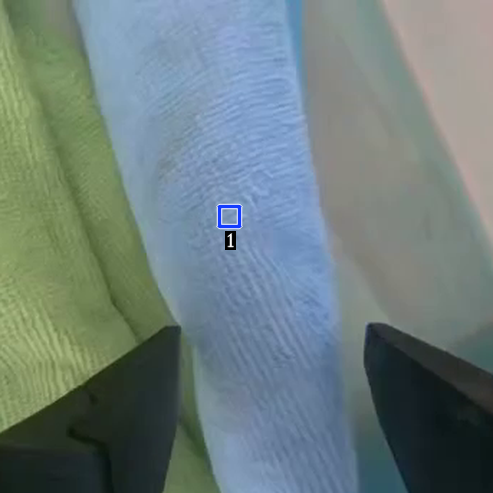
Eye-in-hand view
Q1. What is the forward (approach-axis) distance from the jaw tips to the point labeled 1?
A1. 1.3 centimetres

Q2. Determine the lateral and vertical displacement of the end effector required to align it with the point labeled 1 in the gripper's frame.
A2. left by 1.0 centimetres, up by 2.6 centimetres

